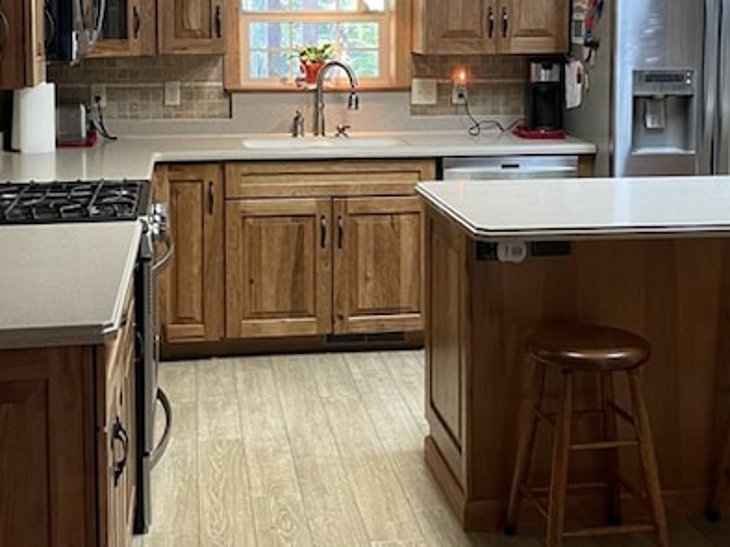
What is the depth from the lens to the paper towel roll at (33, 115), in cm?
433.2
